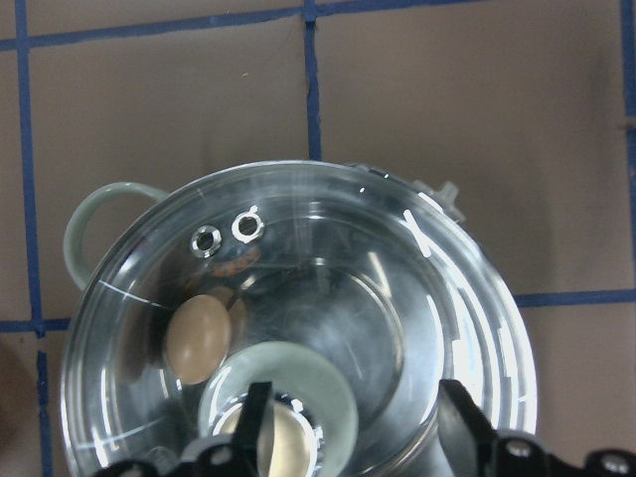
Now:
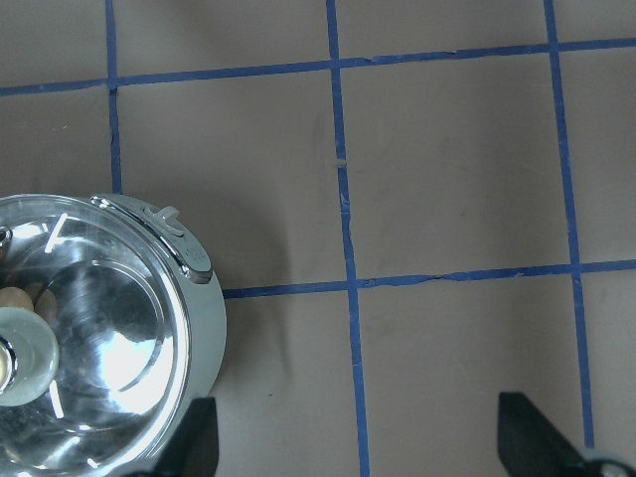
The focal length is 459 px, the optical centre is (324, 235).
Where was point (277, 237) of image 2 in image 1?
[537, 226]
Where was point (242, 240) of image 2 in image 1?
[488, 231]
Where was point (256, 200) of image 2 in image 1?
[508, 175]
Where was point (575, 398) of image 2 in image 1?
out of view
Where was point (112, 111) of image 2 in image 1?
[308, 53]
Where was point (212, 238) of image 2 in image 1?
hidden
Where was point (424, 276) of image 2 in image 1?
out of view
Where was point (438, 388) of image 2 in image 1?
out of view
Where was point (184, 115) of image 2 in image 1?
[407, 57]
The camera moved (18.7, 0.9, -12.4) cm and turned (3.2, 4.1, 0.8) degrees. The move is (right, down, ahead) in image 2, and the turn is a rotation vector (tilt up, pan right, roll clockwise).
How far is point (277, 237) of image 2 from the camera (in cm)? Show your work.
Same point in image 1: (537, 226)
Lens distortion: small
Corrected for the turn = (537, 226) rotated by (-3.2, -4.1, -0.8) degrees = (498, 249)
Disparity in x = 498 - 277 = 221 px
Pixels from centre = 498 - 324 = 174 px
Depth = (focal length * move right - pixels from centre * move ahead) / disparity = (459 * 18.7 - 174 * (-12.4)) / 221 = (8583.3 - (-2157.6)) / 221 = 10740.9 / 221 = 48.6 cm
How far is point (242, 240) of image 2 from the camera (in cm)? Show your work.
Same point in image 1: (488, 231)
Lens distortion: small
Corrected for the turn = (488, 231) rotated by (-3.2, -4.1, -0.8) degrees = (452, 254)
Disparity in x = 452 - 242 = 210 px
Pixels from centre = 452 - 324 = 128 px
Depth = (focal length * move right - pixels from centre * move ahead) / disparity = (459 * 18.7 - 128 * (-12.4)) / 210 = (8583.3 - (-1587.2)) / 210 = 10170.5 / 210 = 48.4 cm
